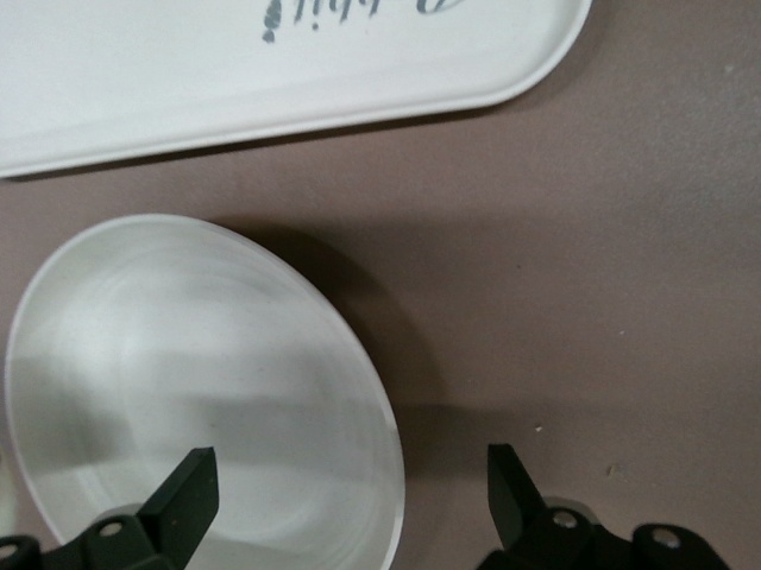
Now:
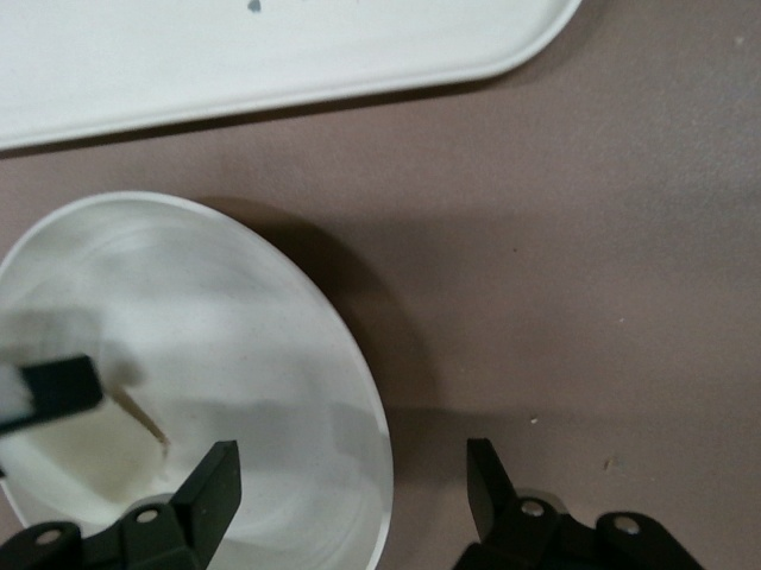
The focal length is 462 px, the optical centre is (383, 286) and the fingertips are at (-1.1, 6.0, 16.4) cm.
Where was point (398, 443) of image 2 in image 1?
[408, 439]
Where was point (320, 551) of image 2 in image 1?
[335, 554]
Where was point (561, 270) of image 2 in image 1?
[563, 283]
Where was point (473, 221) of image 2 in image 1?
[478, 238]
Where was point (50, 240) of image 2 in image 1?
[76, 259]
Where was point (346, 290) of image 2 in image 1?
[355, 298]
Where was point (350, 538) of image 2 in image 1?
[363, 539]
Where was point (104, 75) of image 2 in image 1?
[125, 103]
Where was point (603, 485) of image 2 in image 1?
[606, 490]
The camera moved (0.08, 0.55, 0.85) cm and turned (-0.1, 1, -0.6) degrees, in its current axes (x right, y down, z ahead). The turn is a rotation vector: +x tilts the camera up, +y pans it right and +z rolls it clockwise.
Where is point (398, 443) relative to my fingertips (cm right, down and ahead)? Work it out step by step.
Match in image 1: (408, 439)
Lens distortion: small
Without the rotation = (408, 439) rotated by (0.1, -1, 0.6) degrees = (398, 438)
Disparity in y = 438 - 443 = -5 px, too small to triangulate
Depth ~ 18.3 cm
Right of the camera = (x - centre x) * depth / focal length = (398 - 383) * 18.3 / 462 = 0.6 cm
Down from the camera = (y - centre y) * depth / focal length = (443 - 286) * 18.3 / 462 = 6.2 cm
From the fingertips = (right, down, depth) - fingertips = (0.6, 6.2, 18.3) - (-1.1, 6.0, 16.4) = (1.7, 0.2, 1.9) cm
Between the fingers? no
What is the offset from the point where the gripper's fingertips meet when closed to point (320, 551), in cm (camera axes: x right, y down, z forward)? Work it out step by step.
Match in image 1: (335, 554)
Lens distortion: small
Without the rotation = (335, 554) rotated by (0.1, -1, 0.6) degrees = (324, 553)
Disparity in x = 324 - 320 = 4 px, too small to triangulate
Depth ~ 19.0 cm
Right of the camera = (x - centre x) * depth / focal length = (320 - 383) * 19.0 / 462 = -2.6 cm
Down from the camera = (y - centre y) * depth / focal length = (551 - 286) * 19.0 / 462 = 10.9 cm
From the fingertips = (right, down, depth) - fingertips = (-2.6, 10.9, 19.0) - (-1.1, 6.0, 16.4) = (-1.5, 4.9, 2.6) cm
Between the fingers? no
